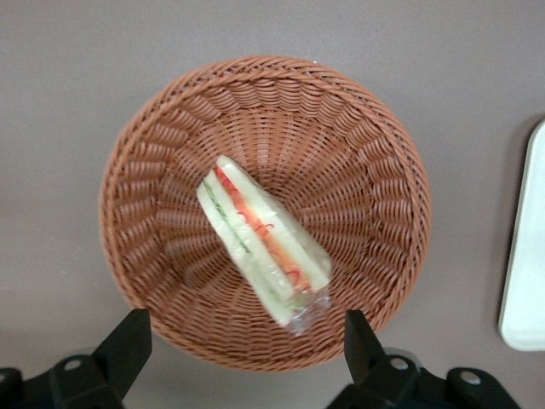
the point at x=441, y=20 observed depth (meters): 0.300
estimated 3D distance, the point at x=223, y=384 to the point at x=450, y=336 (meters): 0.276
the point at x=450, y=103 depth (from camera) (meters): 0.318
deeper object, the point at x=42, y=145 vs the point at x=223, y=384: point at x=223, y=384
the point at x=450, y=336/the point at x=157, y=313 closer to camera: point at x=157, y=313
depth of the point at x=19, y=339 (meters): 0.380
